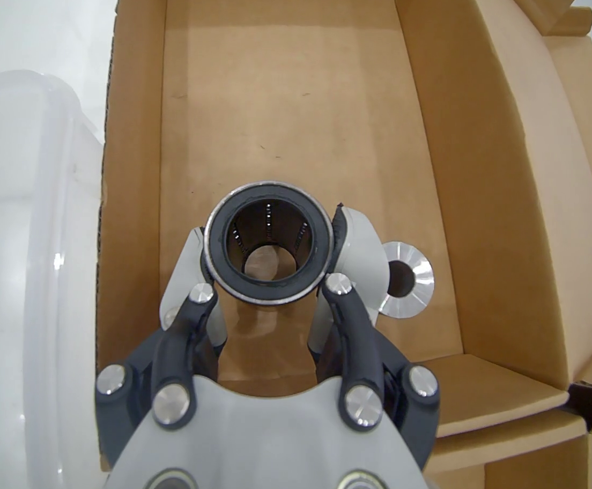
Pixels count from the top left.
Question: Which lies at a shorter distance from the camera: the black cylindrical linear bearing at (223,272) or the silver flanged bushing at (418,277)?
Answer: black cylindrical linear bearing

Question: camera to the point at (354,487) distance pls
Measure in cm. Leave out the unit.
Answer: 4.9

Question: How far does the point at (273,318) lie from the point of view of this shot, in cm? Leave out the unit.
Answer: 17.0

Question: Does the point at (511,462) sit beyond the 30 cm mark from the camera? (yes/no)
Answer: no

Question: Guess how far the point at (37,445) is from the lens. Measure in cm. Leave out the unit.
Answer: 6.3

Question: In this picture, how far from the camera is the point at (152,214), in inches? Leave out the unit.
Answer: 5.9

